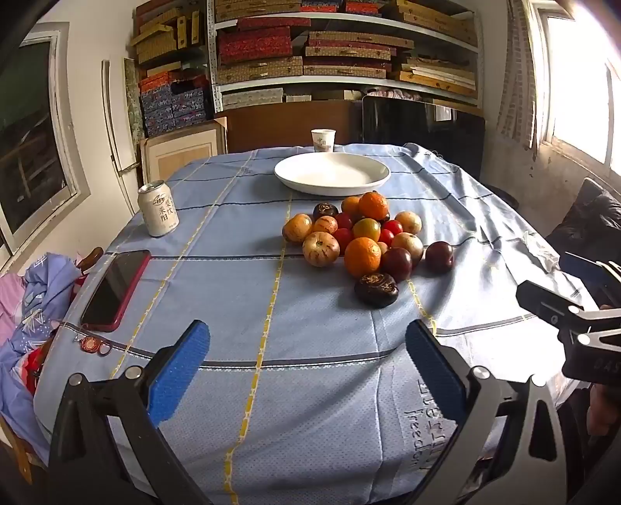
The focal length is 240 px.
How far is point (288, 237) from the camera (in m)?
0.324
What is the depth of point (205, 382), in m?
0.171
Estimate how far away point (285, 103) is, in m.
1.278
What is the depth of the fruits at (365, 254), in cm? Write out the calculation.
Physical size ≈ 4.4 cm
Endpoints: (344, 262), (381, 249)
Size in the image = √((381 - 344)² + (262 - 249)²) = 39 px
Distance from the camera = focal length × physical size / size in the image = 240 × 4.4 / 39 = 27.1 cm
